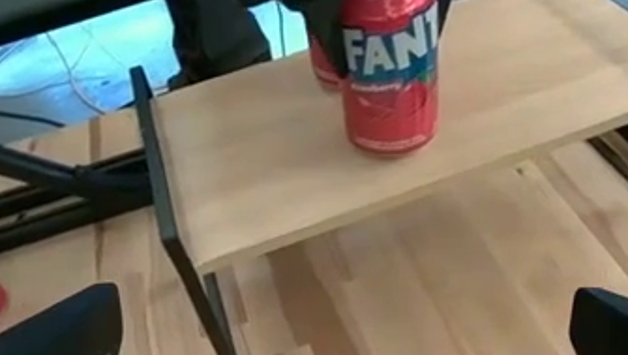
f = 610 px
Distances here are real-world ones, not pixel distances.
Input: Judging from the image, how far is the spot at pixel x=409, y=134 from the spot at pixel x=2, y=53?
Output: 271.7cm.
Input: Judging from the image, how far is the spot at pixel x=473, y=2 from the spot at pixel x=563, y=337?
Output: 29.8cm.
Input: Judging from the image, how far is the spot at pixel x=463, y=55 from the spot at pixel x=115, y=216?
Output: 38.8cm.
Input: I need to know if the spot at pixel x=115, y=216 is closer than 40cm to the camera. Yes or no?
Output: No.
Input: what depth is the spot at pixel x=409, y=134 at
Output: 40.9cm.
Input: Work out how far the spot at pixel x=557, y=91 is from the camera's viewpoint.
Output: 45.4cm.
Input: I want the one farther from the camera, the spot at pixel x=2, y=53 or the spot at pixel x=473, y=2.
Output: The spot at pixel x=2, y=53.
